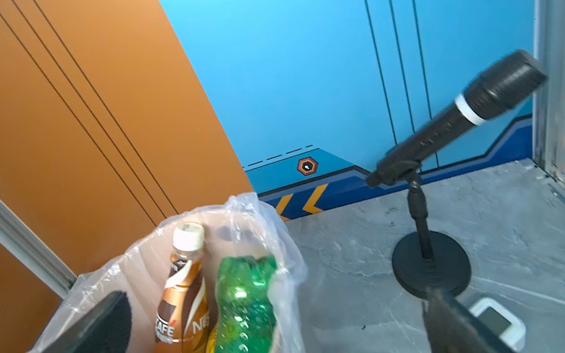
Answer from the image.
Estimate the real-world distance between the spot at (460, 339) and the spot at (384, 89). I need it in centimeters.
52.8 centimeters
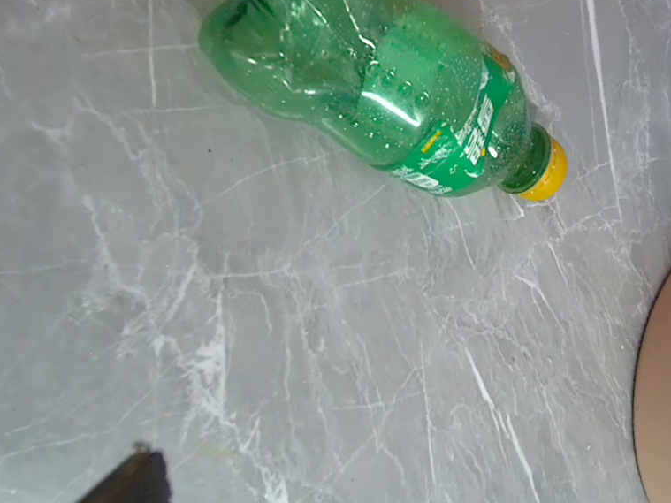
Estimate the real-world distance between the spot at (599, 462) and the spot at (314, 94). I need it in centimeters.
24.6 centimeters
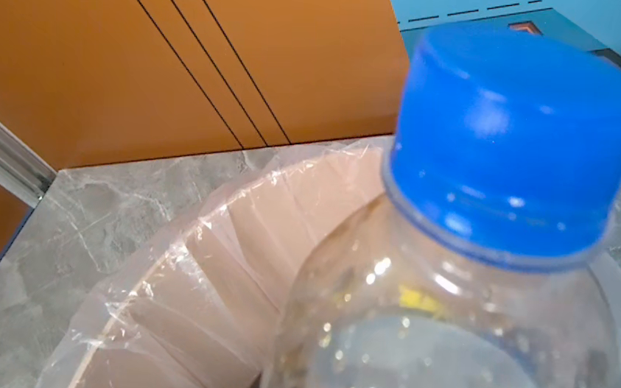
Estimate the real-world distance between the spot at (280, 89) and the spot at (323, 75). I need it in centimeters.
6.5 centimeters
